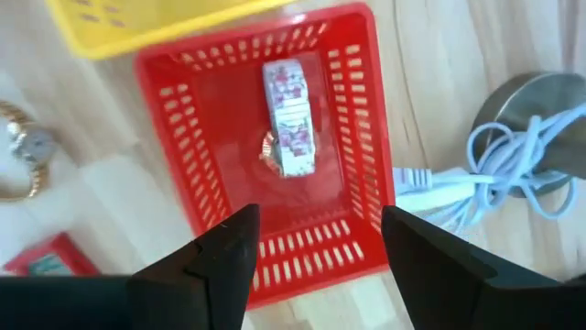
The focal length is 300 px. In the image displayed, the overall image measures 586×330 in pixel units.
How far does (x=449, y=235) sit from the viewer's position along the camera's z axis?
8.0 centimetres

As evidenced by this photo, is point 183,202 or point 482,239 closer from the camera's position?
point 183,202

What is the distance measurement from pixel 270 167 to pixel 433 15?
0.153 meters

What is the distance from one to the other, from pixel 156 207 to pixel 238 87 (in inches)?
4.02

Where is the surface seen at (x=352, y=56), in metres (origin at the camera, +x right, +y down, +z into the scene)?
(0.032, -0.060, 0.162)

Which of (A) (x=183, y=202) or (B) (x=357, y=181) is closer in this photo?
(A) (x=183, y=202)

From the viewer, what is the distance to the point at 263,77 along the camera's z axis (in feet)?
0.585

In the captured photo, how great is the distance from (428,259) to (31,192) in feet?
0.738

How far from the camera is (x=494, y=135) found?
8.39 inches

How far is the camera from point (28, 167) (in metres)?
0.188

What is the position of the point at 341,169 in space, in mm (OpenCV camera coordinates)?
(35, 2, 218)

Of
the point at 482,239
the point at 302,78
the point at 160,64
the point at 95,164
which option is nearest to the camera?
the point at 160,64

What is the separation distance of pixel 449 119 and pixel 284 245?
15.7 centimetres

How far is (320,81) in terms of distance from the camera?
200 mm

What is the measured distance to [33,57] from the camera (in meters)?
0.172

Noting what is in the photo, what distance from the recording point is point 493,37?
0.213 m

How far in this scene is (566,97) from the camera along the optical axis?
21.4cm
